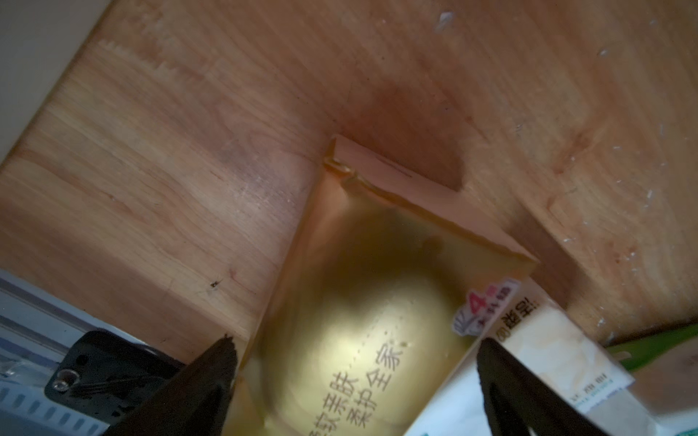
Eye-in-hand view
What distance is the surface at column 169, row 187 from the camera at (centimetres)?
14 cm
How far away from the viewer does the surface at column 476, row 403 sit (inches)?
5 in
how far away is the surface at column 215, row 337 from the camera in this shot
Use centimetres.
18 cm
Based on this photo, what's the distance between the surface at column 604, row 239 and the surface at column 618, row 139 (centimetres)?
6 cm
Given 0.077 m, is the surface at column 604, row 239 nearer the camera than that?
no
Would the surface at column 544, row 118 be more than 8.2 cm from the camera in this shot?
yes
